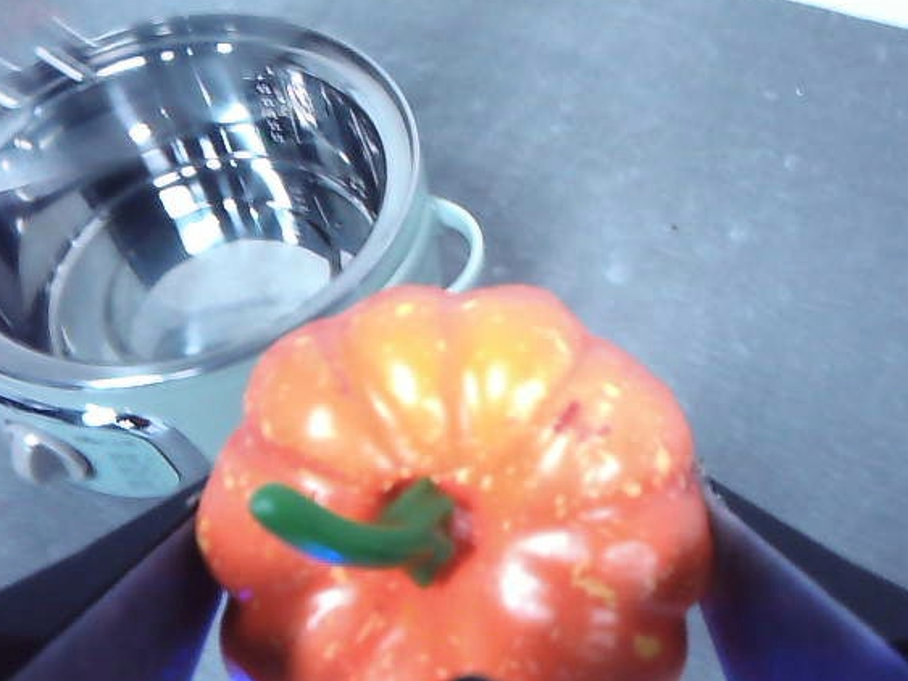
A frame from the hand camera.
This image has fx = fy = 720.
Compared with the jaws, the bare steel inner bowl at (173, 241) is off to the left.
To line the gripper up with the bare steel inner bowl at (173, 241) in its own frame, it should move 0.180 metres left and 0.031 metres down.
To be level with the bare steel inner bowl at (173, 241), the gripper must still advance 0.340 metres.
